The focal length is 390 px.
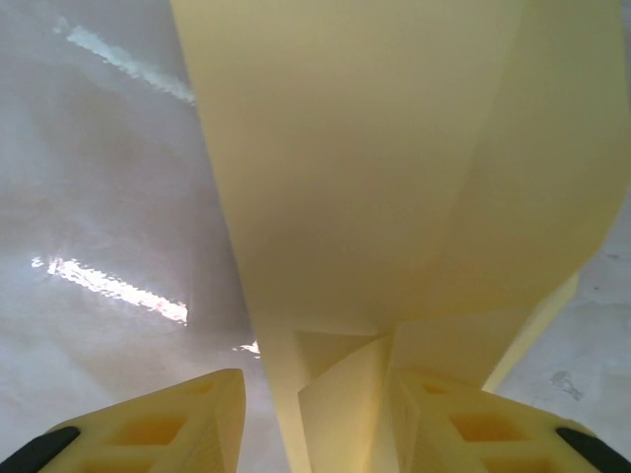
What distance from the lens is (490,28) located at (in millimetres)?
93

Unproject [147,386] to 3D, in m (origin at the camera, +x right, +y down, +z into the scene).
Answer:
(-0.049, 0.043, 0.112)

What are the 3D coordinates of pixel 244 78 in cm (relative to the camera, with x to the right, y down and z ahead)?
(-1.7, -3.9, 9.2)

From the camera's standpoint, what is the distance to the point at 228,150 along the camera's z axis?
0.315 feet

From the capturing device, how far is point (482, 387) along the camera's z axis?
0.12m

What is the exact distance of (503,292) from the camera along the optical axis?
0.11 m

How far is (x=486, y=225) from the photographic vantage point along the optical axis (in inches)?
4.21

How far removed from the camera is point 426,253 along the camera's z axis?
10.8cm

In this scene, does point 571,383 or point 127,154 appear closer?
point 127,154

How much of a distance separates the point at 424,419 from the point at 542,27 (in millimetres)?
95

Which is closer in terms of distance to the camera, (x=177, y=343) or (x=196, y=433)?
(x=196, y=433)

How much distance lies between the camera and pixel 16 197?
0.311 ft

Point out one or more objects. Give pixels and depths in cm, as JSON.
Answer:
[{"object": "folded paper", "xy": [375, 177], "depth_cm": 10.1}]

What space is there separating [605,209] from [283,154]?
3.62 inches

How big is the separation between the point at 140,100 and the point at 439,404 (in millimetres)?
93

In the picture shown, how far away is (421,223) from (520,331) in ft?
0.16

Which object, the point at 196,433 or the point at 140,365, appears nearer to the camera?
the point at 196,433

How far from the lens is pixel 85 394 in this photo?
11.2 cm
